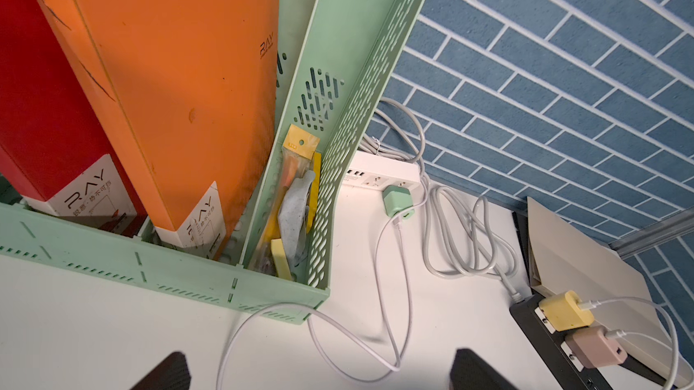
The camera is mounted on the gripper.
Question: How far away along the pointing direction is the orange folder located at (160, 8) from the gripper fingertips in inches?
Answer: 4.6

Question: How much should the claw move across and up or down to aim at the orange folder located at (160, 8) in inches? Positive means left and up.
Answer: (3.4, 4.2)

